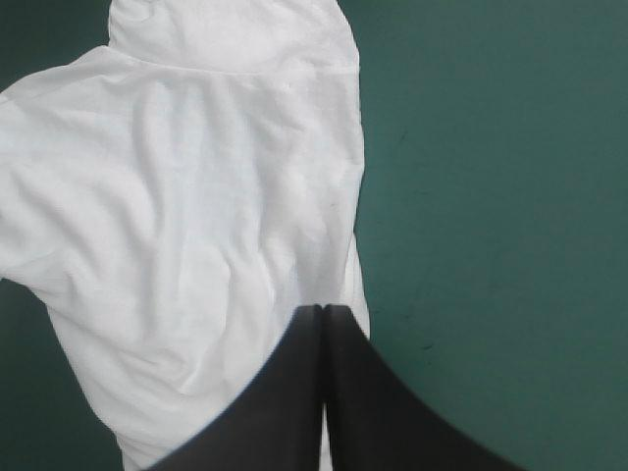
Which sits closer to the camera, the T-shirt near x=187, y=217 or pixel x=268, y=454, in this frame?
pixel x=268, y=454
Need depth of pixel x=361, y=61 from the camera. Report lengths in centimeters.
~37.2 cm
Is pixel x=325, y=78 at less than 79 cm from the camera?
yes
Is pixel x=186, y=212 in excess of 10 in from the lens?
yes
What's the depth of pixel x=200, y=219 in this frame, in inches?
~13.6 in
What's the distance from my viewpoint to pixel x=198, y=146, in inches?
~14.2 in
